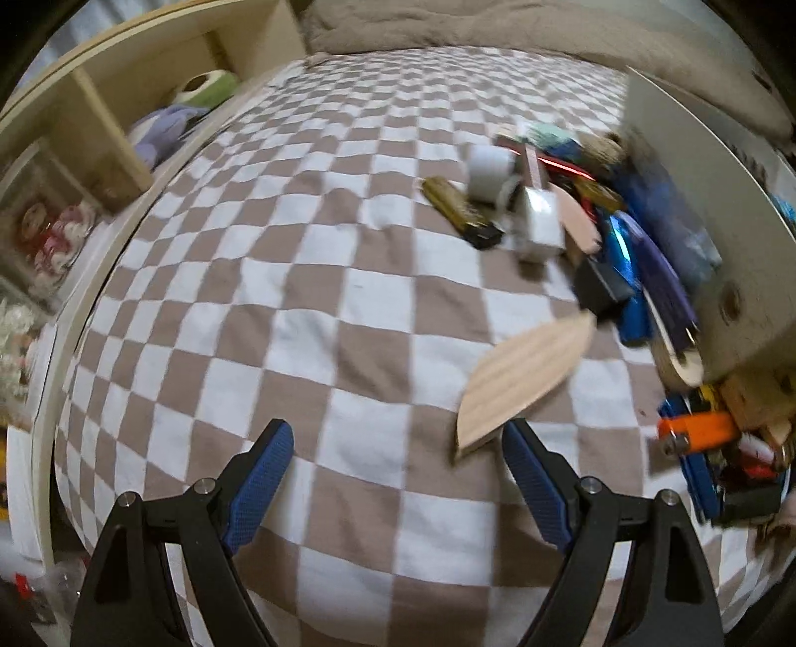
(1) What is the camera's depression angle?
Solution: About 58°
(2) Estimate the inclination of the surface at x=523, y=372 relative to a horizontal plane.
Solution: About 9°
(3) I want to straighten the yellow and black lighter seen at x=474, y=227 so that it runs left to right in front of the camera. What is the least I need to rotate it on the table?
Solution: About 64°
